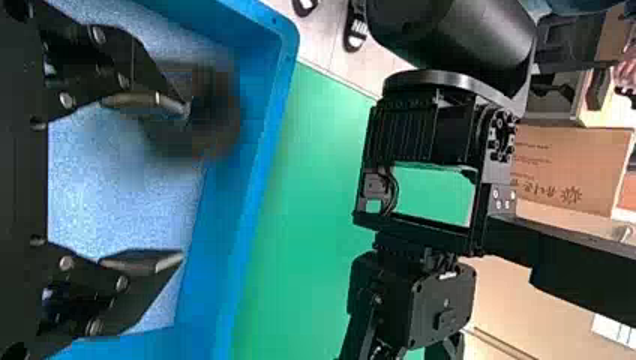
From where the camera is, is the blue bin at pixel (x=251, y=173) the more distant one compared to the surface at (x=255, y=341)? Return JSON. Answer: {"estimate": false}
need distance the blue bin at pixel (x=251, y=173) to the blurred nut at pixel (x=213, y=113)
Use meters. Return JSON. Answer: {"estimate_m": 0.071}
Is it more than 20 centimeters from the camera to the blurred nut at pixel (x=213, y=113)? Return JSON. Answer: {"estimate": true}
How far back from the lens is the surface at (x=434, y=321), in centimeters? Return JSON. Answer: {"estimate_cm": 20.7}
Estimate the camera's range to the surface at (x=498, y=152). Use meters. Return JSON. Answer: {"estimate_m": 0.196}
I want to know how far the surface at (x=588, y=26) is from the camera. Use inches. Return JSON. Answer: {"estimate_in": 71.3}
